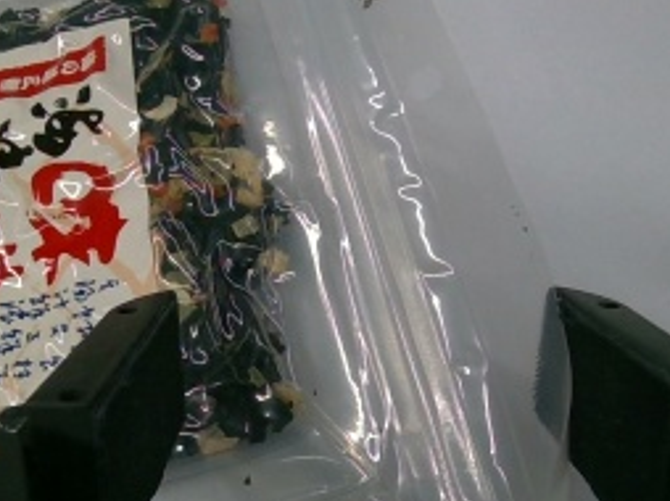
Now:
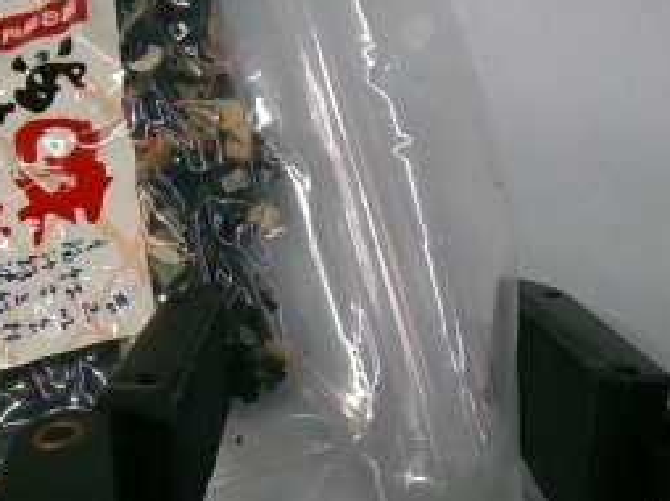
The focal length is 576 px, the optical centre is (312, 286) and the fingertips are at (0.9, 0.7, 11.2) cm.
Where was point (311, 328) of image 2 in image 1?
[319, 370]
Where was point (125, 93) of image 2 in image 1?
[140, 140]
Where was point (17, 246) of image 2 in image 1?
[30, 285]
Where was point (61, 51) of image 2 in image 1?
[80, 99]
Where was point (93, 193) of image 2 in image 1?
[106, 235]
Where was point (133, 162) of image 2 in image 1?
[146, 205]
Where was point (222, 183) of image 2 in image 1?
[234, 228]
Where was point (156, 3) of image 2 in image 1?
[172, 57]
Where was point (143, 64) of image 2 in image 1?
[158, 113]
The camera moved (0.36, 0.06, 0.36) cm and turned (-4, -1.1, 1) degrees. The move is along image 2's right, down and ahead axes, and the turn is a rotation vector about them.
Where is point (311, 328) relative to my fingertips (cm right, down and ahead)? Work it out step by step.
Match in image 1: (319, 370)
Lens distortion: small
Without the rotation = (319, 370) rotated by (4, 1.1, -1) degrees = (331, 329)
Parallax in x = 331 - 311 = 20 px
Pixels from centre = 331 - 312 = 19 px
Depth = (focal length * move right - pixels from centre * move ahead) / parallax = (576 * 0.36 - 19 * 0.36) / 20 = (207.36 - 6.84) / 20 = 200.52 / 20 = 10.0 cm
Right of the camera = (x - centre x) * depth / focal length = (311 - 312) * 10.0 / 576 = 0.0 cm
Down from the camera = (y - centre y) * depth / focal length = (328 - 286) * 10.0 / 576 = 0.7 cm
Offset = (right, down, depth) - fingertips = (0.0, 0.7, 10.0) - (0.9, 0.7, 11.2) = (-0.9, 0.0, -1.2) cm
Would closing now pinch that exact spot? yes
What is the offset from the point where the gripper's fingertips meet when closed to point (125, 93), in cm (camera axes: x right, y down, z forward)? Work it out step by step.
Match in image 1: (140, 140)
Lens distortion: small
Without the rotation = (140, 140) rotated by (4, 1.1, -1) degrees = (146, 100)
Parallax in x = 146 - 125 = 21 px
Pixels from centre = 146 - 312 = -166 px
Depth = (focal length * move right - pixels from centre * move ahead) / parallax = (576 * 0.36 - (-166) * 0.36) / 21 = (207.36 - (-59.76)) / 21 = 267.12 / 21 = 12.7 cm
Right of the camera = (x - centre x) * depth / focal length = (125 - 312) * 12.7 / 576 = -4.1 cm
Down from the camera = (y - centre y) * depth / focal length = (93 - 286) * 12.7 / 576 = -4.3 cm
Offset = (right, down, depth) - fingertips = (-4.1, -4.3, 12.7) - (0.9, 0.7, 11.2) = (-5.0, -5.0, 1.5) cm
Would closing now pinch that exact spot? no
